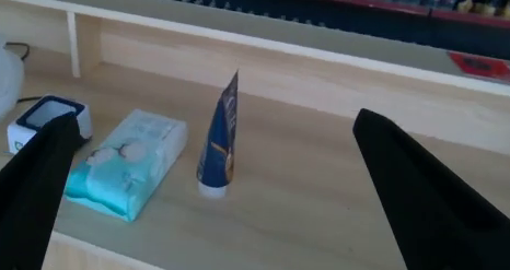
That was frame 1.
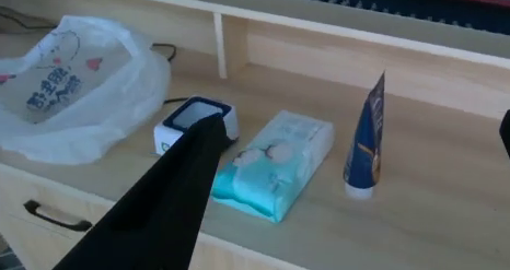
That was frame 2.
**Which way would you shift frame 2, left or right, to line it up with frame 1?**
Left

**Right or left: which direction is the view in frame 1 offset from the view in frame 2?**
Right

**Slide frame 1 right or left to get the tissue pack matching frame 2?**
Right

